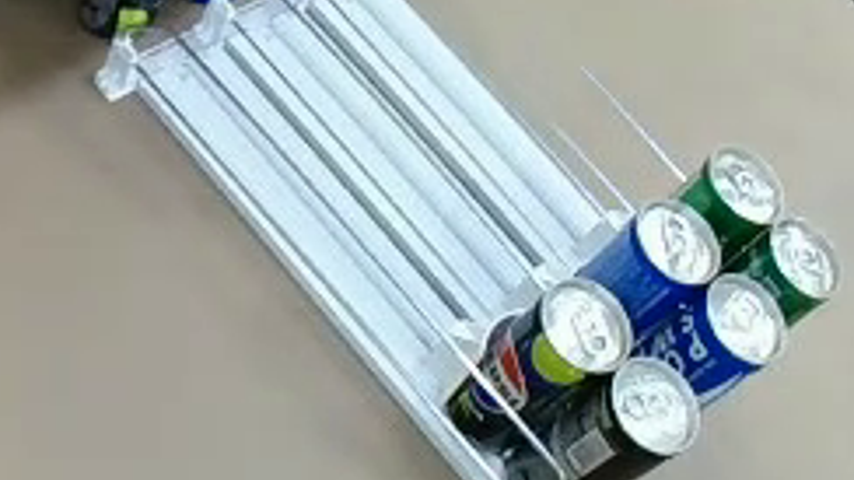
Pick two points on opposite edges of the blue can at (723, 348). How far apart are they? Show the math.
Actual size ≈ 5.1 cm
Opposite edges: (685, 301), (747, 377)
Size in pixels = √((747 − 685)² + (377 − 301)²) = 98 px
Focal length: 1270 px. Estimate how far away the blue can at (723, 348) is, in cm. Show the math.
Distance = focal length × actual size / size in pixels = 1270 × 5.1 / 98 = 66.1 cm
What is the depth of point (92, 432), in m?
0.644
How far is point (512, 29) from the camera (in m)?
0.871
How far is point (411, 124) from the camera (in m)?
0.794
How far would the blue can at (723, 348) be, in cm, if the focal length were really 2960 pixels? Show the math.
Distance = focal length × actual size / size in pixels = 2960 × 5.1 / 98 = 154.0 cm
